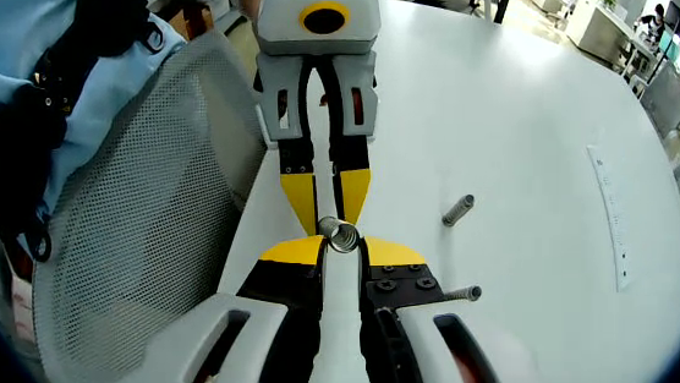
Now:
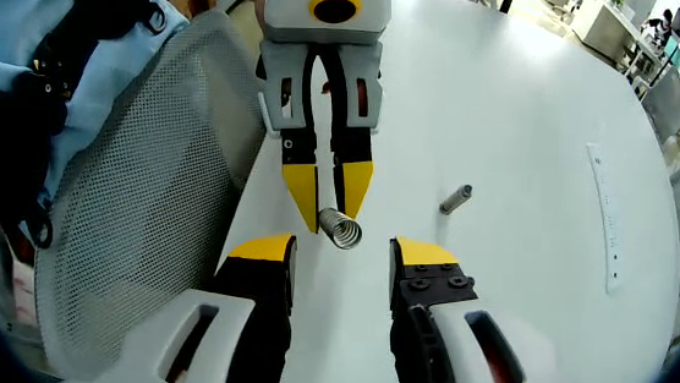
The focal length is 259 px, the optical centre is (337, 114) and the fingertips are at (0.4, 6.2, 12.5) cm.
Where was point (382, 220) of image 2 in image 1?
[383, 228]
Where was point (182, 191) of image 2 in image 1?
[184, 209]
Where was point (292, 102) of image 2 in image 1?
[289, 113]
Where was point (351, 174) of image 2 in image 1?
[349, 182]
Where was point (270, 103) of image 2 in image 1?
[268, 115]
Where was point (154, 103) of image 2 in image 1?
[153, 122]
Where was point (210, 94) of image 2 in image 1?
[209, 114]
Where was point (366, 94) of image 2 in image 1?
[361, 103]
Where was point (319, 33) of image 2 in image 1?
[312, 45]
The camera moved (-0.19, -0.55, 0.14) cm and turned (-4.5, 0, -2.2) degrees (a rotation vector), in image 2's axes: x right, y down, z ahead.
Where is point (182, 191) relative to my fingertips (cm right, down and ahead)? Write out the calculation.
Same point in image 1: (184, 209)
Lens distortion: too large to triangulate
Depth ≈ 24.3 cm
Right of the camera ≈ -17.3 cm
Down from the camera ≈ 8.6 cm
From the fingertips = (right, down, depth) - fingertips = (-17.3, 8.6, 24.3) - (0.4, 6.2, 12.5) = (-17.7, 2.4, 11.8) cm
Between the fingers? no
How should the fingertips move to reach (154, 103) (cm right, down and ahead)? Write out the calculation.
Same point in image 1: (153, 122)
Lens distortion: too large to triangulate
Depth ≈ 21.8 cm
Right of the camera ≈ -18.8 cm
Down from the camera ≈ -1.2 cm
From the fingertips = (right, down, depth) - fingertips = (-18.8, -1.2, 21.8) - (0.4, 6.2, 12.5) = (-19.2, -7.4, 9.3) cm
Between the fingers? no
